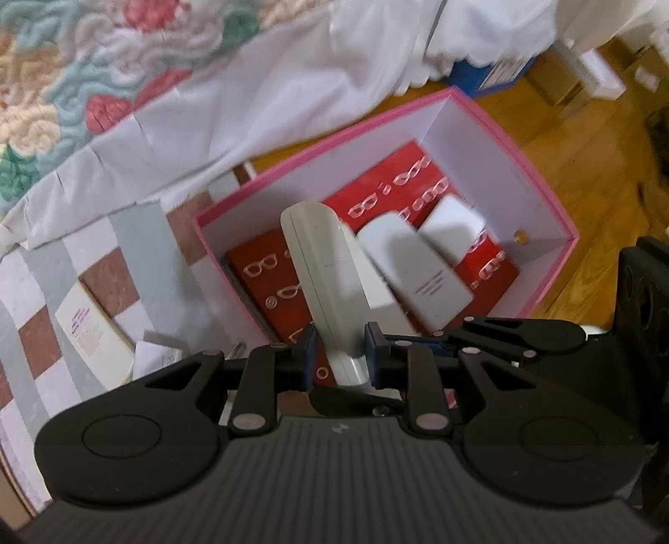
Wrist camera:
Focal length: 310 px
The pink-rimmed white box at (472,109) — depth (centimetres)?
27.7 cm
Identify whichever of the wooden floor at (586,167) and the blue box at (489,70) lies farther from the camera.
The wooden floor
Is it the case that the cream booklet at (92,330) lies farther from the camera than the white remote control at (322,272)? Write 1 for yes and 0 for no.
1
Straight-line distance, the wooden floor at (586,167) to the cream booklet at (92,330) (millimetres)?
812 mm
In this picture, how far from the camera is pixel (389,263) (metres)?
0.284 m
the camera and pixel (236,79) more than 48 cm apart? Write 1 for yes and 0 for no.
0
